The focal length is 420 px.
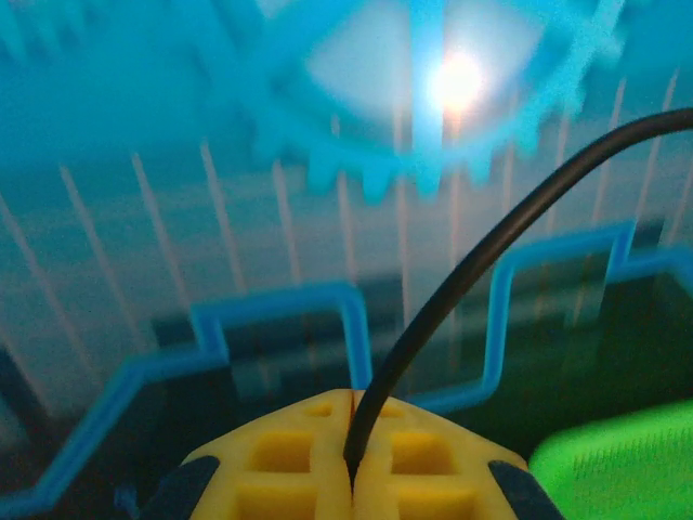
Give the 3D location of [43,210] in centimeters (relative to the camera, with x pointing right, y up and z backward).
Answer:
(-16.8, 2.7, -23.2)

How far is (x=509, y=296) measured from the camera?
12.98 inches

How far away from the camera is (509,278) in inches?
12.65

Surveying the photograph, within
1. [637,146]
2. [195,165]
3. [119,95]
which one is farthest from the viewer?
[637,146]

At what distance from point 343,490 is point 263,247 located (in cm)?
22.0

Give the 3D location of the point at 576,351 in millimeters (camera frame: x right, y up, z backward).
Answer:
(207, -83, -376)

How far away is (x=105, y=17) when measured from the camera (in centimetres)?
19.8

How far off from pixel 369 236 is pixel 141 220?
5.53 inches

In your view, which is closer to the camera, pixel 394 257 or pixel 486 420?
pixel 394 257

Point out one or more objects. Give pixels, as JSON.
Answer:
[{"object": "black cable", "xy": [487, 249]}]

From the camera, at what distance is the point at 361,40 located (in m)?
0.23

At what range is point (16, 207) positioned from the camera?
229mm

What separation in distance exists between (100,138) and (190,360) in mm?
157

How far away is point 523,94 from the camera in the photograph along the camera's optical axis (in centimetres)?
25.7

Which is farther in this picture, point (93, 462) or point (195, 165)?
point (93, 462)

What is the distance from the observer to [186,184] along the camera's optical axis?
241 millimetres

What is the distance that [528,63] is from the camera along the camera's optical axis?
24.8 centimetres

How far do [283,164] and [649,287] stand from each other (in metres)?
0.33
